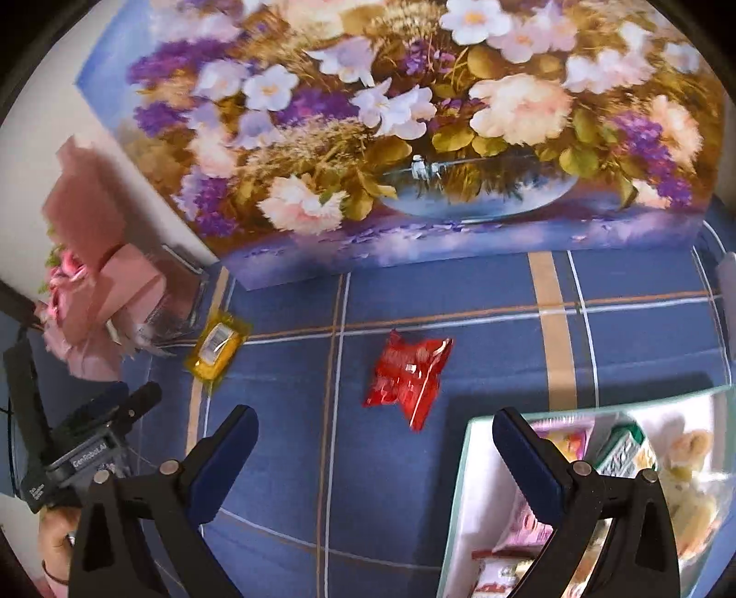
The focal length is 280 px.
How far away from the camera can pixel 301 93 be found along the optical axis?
5.65 inches

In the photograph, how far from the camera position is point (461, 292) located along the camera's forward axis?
0.253 metres

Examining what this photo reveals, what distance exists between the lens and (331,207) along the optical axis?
23.5cm

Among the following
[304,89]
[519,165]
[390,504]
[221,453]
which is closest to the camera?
[221,453]

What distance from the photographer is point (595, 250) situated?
212 millimetres

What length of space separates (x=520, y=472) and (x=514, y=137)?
20.4 centimetres

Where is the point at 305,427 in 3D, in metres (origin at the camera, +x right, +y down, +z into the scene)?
(-0.067, 0.103, 0.262)

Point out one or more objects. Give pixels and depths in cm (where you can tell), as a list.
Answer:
- blue checked tabletop (391, 483): 21.4 cm
- clear bin (465, 483)

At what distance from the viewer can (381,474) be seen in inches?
8.66

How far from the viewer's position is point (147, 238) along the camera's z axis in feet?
1.159

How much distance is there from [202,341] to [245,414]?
0.264 metres

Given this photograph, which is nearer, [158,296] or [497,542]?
[497,542]

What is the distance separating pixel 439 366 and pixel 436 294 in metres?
0.089

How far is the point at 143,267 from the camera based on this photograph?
0.747ft

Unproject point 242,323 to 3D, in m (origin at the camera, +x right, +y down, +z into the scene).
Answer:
(-0.166, 0.000, 0.334)

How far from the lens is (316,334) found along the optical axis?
0.296 meters

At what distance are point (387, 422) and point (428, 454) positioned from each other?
1.83 inches

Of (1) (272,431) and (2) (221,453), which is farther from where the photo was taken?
(1) (272,431)
